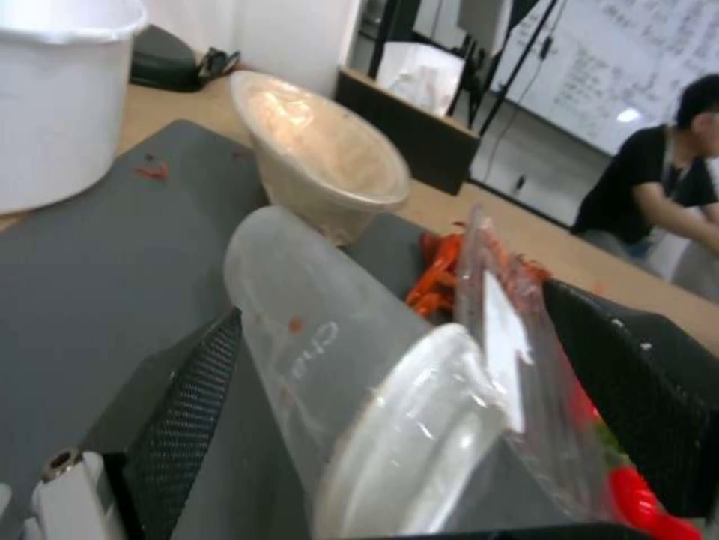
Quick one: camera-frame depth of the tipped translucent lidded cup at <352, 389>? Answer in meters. 0.135 m.
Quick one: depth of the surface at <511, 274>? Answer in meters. 0.356 m.
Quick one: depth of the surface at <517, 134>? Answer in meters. 2.654 m.
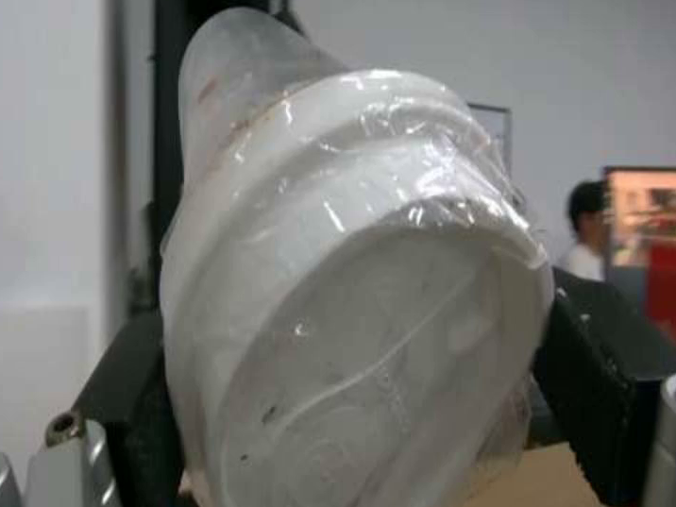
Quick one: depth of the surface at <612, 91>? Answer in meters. 3.625 m.
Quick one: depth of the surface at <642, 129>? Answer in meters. 3.741 m.
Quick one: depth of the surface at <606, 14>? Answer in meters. 3.586 m.
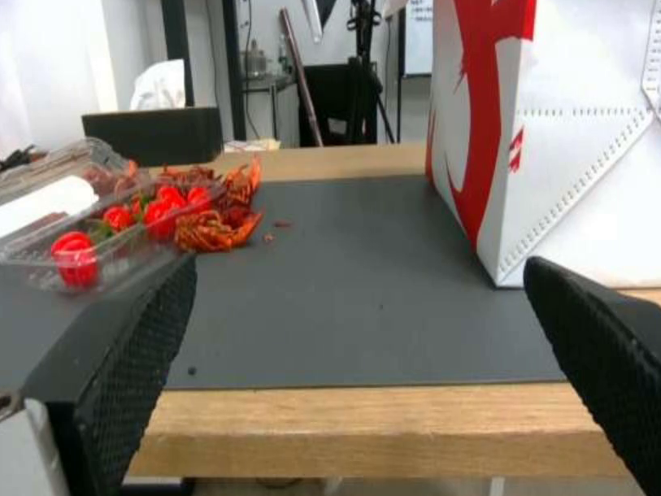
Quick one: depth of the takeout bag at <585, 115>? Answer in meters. 0.261 m.
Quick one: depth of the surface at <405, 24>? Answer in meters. 2.475 m.
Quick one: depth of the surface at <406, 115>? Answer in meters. 2.778 m.
